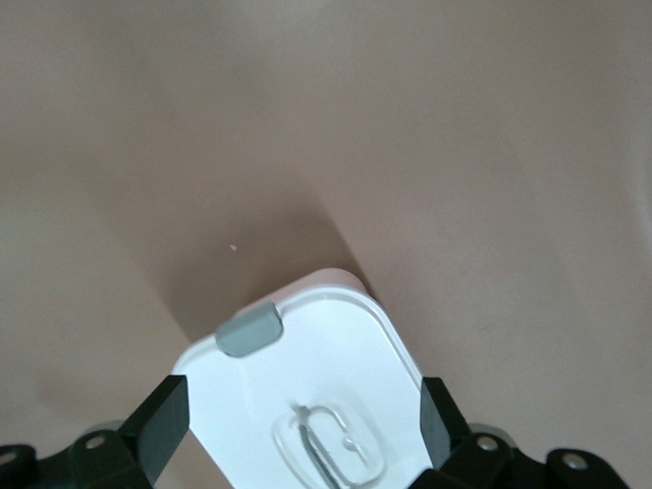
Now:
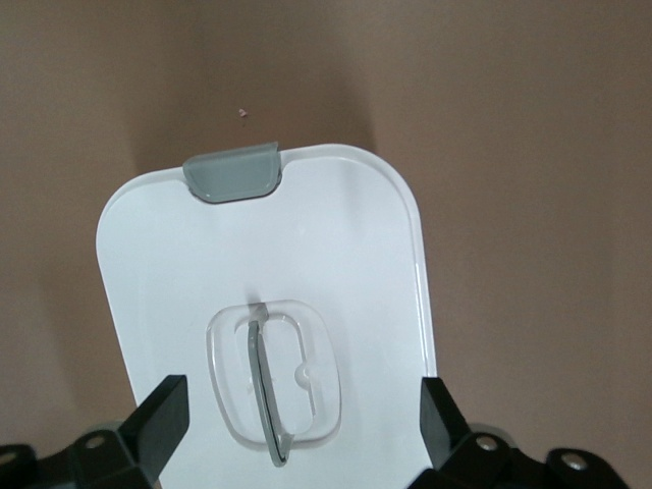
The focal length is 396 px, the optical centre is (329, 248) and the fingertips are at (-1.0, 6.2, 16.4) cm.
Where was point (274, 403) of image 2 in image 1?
[335, 467]
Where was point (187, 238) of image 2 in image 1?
[236, 383]
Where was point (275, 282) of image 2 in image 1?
[306, 391]
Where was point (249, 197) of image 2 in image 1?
[266, 344]
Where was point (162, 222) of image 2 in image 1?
[215, 379]
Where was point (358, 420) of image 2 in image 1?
[397, 458]
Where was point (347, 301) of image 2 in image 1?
[359, 386]
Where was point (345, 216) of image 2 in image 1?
[336, 337]
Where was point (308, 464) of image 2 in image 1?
out of view
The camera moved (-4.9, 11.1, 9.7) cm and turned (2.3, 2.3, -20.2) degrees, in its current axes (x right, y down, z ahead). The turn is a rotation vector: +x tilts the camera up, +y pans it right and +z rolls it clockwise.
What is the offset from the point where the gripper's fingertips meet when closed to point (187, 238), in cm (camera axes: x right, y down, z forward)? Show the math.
Same point in image 1: (236, 383)
Lens distortion: small
Without the rotation = (236, 383) rotated by (-2.3, -2.3, 20.2) degrees = (173, 358)
Shift in y = 358 - 238 = 120 px
Pixels from centre = 358 - 248 = 110 px
Depth = (focal length × move down - pixels from centre × move ahead) / shift = (396 × 11.1 - 110 × 9.7) / 120 = (4395.6 - 1067) / 120 = 3328.6 / 120 = 27.7 cm
Right of the camera = (x - centre x) × depth / focal length = (187 - 329) × 27.7 / 396 = -9.9 cm
Down from the camera = (y - centre y) × depth / focal length = (238 - 248) × 27.7 / 396 = -0.7 cm
Offset = (right, down, depth) - fingertips = (-9.9, -0.7, 27.7) - (-1.0, 6.2, 16.4) = (-8.9, -6.9, 11.3) cm
If I closed now, would that point be between the fingertips? no
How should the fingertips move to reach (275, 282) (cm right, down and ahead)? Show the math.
Same point in image 1: (306, 391)
Lens distortion: small
Without the rotation = (306, 391) rotated by (-2.3, -2.3, 20.2) degrees = (238, 390)
Shift in y = 390 - 282 = 108 px
Pixels from centre = 390 - 248 = 142 px
Depth = (focal length × move down - pixels from centre × move ahead) / shift = (396 × 11.1 - 142 × 9.7) / 108 = (4395.6 - 1377.4) / 108 = 3018.2 / 108 = 27.9 cm
Right of the camera = (x - centre x) × depth / focal length = (275 - 329) × 27.9 / 396 = -3.8 cm
Down from the camera = (y - centre y) × depth / focal length = (282 - 248) × 27.9 / 396 = 2.4 cm
Offset = (right, down, depth) - fingertips = (-3.8, 2.4, 27.9) - (-1.0, 6.2, 16.4) = (-2.8, -3.8, 11.5) cm
If I closed now, would that point be between the fingertips? no
